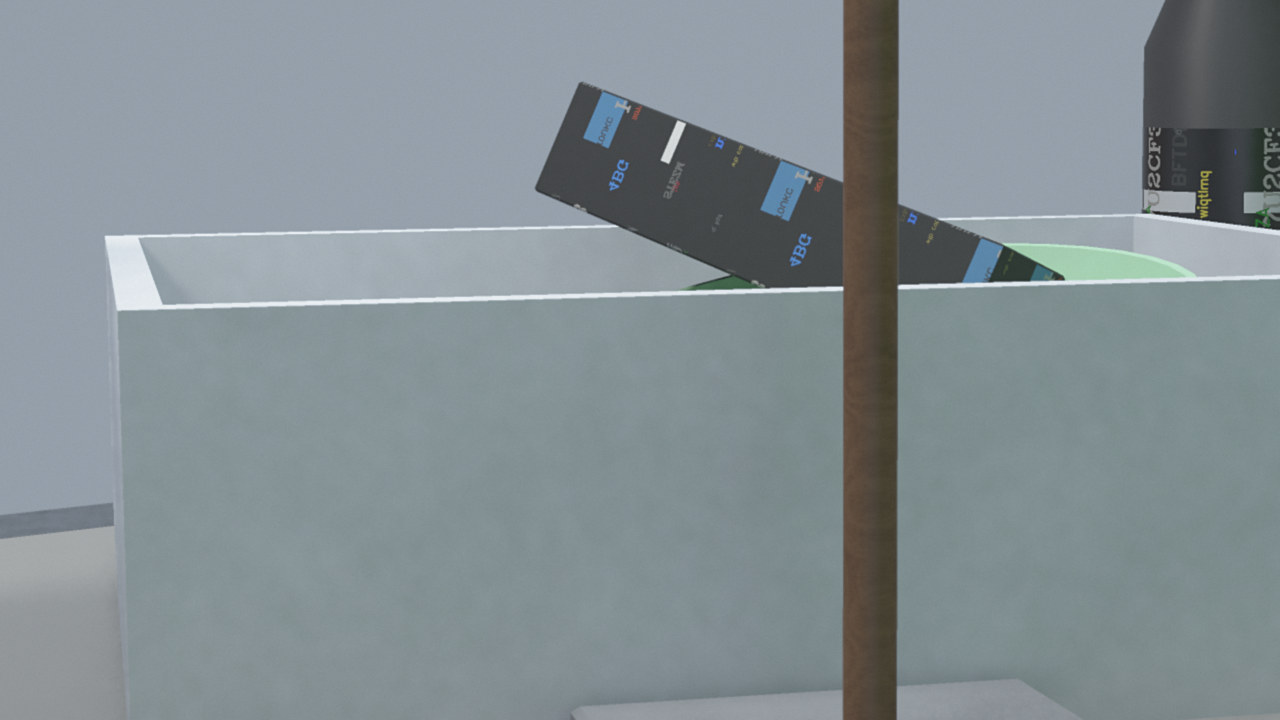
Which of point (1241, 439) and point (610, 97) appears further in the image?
point (610, 97)

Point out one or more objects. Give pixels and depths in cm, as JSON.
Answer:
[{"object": "box", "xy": [741, 203], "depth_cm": 83.9}]

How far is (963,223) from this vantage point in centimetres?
97.5

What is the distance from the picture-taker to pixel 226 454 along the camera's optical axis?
0.636 metres

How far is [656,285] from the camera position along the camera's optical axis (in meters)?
0.952

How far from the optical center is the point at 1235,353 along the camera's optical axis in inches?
27.20

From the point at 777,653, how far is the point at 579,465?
2.91 inches

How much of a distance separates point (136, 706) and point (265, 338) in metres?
0.097

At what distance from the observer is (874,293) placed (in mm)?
597

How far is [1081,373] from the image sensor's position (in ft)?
2.238

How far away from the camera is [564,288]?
94.4 centimetres

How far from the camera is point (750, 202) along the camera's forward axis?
0.837 metres

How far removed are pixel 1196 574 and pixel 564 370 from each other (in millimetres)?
184

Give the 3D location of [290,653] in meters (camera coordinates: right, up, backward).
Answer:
(-0.088, -0.074, -0.645)

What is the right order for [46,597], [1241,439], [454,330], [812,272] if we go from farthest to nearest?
[46,597]
[812,272]
[1241,439]
[454,330]

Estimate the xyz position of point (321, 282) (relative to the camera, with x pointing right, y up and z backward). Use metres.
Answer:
(-0.115, 0.028, -0.925)

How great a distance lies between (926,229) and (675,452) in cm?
17.1

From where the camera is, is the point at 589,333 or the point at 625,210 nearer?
the point at 589,333
